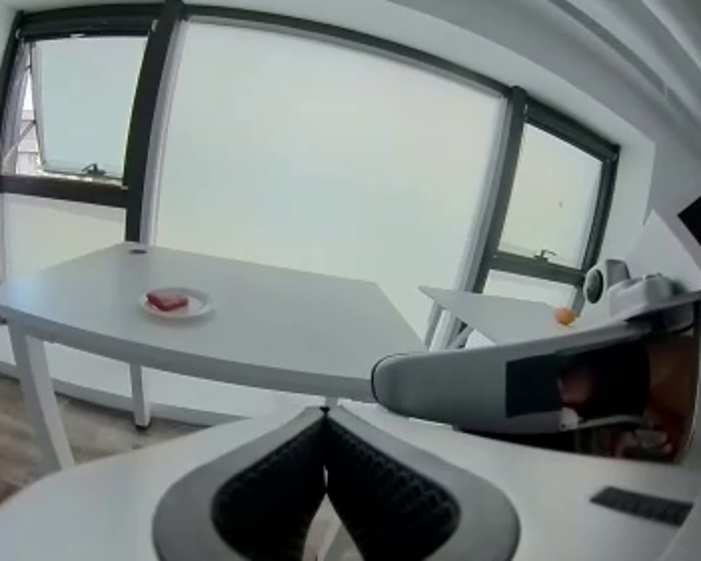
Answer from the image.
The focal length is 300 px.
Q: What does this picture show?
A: A robot gripper's view of a bright room with white tables, one of which has a red item on a white plate.
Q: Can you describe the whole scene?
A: A gripper with dark, textured inner pads points into a bright room with large, dark-framed windows. A white table ahead has a plate with a red block-like item on it, and another white table to the right has a small orange object near its edge. Part of a grey and white robot-like device is visible on the right.
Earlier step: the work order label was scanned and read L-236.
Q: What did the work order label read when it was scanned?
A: L-236
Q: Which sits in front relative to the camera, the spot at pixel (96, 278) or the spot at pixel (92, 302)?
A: the spot at pixel (92, 302)
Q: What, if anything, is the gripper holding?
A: Nothing; it looks empty.
